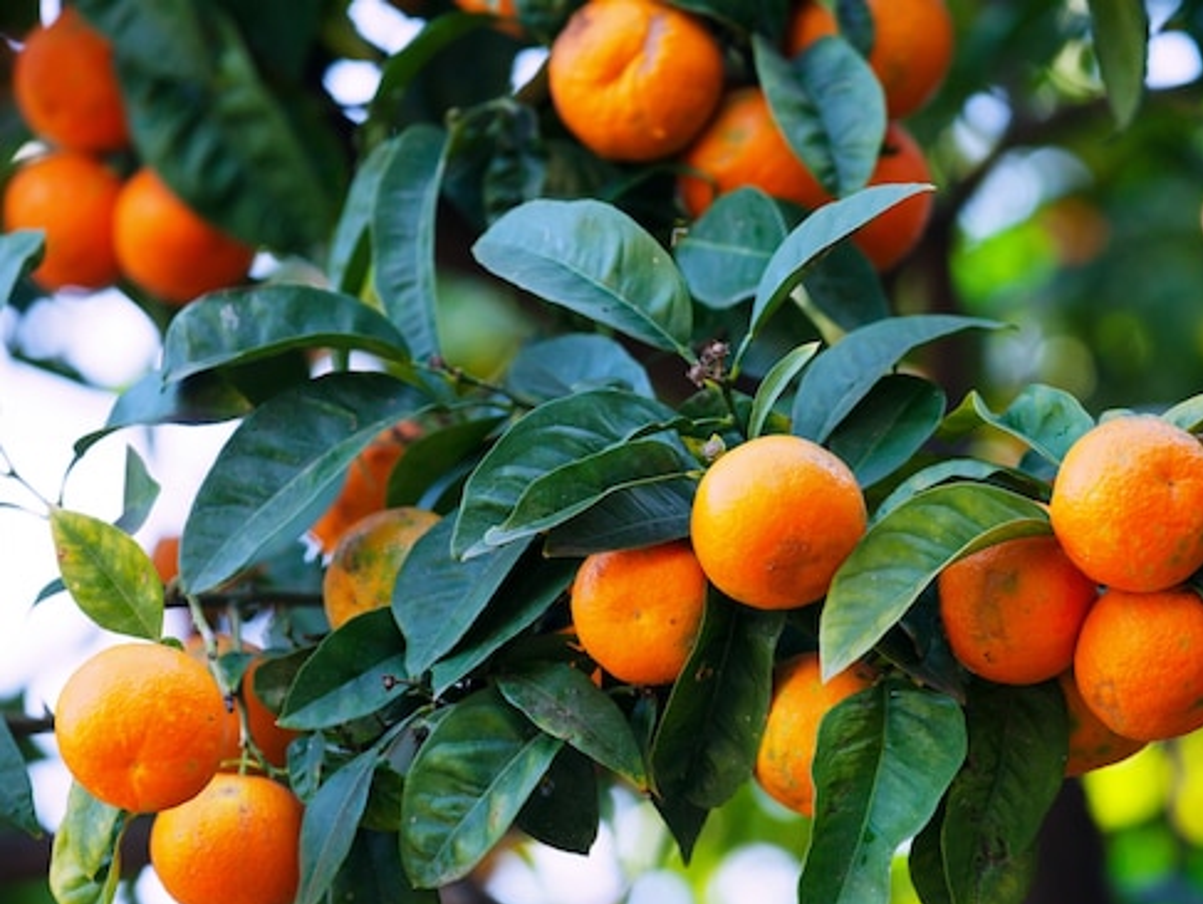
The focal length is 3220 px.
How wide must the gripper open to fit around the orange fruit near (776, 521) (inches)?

2.4 inches

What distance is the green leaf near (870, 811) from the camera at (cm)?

112.1 centimetres

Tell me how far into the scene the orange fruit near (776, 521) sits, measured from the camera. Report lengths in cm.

109.7 centimetres

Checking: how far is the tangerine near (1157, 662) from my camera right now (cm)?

110.1 centimetres

